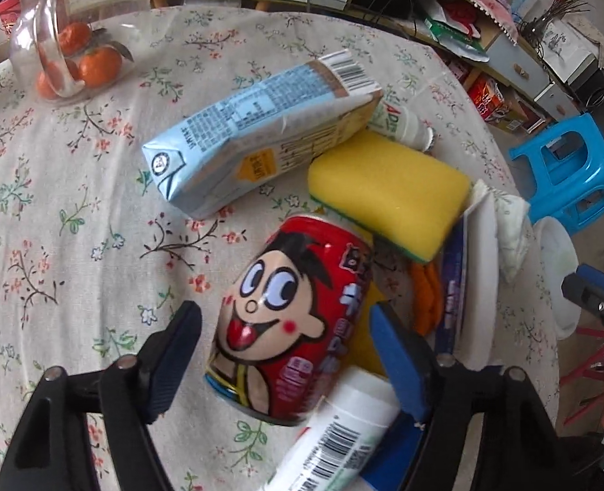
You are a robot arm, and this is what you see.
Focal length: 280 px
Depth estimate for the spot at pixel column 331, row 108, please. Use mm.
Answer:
114 mm
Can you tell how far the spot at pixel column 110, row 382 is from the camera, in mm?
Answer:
57 mm
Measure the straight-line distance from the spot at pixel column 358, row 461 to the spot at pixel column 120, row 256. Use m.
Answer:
0.158 m
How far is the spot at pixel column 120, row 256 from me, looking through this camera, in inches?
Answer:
5.0 in
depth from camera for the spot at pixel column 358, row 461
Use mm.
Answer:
94 mm
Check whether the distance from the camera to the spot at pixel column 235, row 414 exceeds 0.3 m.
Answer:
No
